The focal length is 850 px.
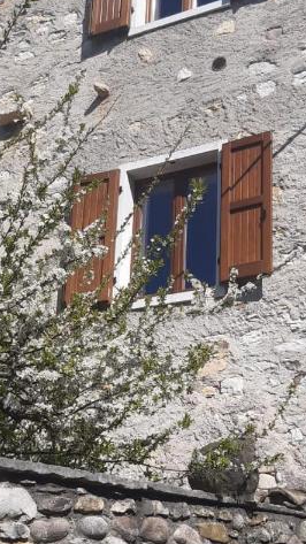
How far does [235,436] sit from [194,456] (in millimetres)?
399

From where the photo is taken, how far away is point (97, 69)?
6955 mm

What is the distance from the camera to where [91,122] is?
6728mm

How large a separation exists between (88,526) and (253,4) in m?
4.76

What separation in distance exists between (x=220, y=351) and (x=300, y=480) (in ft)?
3.22

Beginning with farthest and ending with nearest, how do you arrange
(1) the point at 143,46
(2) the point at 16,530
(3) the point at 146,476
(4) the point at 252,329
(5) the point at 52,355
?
(1) the point at 143,46 > (4) the point at 252,329 > (3) the point at 146,476 > (5) the point at 52,355 > (2) the point at 16,530

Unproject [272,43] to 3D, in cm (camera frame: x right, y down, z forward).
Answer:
(86, -166, 629)

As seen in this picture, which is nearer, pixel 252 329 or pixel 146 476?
pixel 146 476

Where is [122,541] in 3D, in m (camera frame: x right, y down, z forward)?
(-0.11, 0.95, 2.97)

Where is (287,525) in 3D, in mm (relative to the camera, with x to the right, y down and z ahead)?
(627, 1186, 3987)

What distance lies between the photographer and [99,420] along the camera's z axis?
11.5 ft

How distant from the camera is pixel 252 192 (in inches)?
227

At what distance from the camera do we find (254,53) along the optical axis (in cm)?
631

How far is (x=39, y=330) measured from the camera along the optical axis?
3275 mm

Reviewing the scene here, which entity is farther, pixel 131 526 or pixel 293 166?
pixel 293 166

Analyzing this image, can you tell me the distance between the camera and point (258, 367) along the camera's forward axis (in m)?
5.33

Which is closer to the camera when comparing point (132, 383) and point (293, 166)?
point (132, 383)

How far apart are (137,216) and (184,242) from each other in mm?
413

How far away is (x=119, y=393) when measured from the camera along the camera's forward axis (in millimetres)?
3501

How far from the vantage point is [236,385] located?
5.36 metres

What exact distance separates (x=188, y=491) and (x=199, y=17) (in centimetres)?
440

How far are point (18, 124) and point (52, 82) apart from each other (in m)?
0.46

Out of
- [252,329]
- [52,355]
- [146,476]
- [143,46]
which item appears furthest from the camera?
[143,46]
